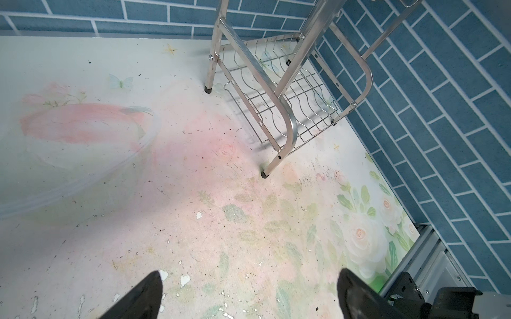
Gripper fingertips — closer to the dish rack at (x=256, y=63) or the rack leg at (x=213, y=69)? I'd say the dish rack.
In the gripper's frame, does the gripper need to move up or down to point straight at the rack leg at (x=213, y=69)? It's up.
